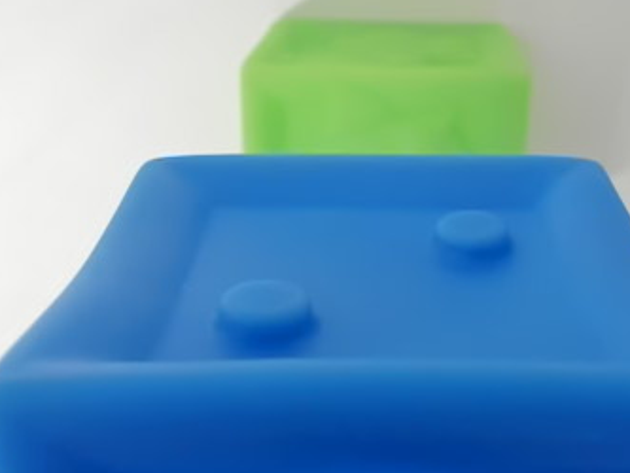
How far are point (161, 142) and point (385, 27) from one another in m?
0.062

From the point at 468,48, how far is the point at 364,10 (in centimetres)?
3.2

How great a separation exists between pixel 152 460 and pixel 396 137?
0.113 m

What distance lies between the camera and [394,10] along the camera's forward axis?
0.720 ft

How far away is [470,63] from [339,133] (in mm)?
30

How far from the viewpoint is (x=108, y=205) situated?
243mm

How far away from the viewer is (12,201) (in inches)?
9.64

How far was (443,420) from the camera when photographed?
70mm

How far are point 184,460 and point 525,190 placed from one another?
49mm

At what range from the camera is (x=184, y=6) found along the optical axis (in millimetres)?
223

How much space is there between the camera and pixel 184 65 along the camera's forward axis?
228 mm

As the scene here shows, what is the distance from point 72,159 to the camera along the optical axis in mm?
240

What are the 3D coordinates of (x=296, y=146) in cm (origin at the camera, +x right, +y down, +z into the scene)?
(-0.4, -1.7, 17.9)

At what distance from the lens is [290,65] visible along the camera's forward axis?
0.176m

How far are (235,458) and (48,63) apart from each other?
0.586 ft

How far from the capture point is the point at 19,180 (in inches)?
9.56

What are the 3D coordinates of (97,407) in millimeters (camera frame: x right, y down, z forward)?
(-15, 12, 71)

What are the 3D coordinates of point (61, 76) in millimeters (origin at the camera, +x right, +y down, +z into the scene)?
(-60, -38, 232)
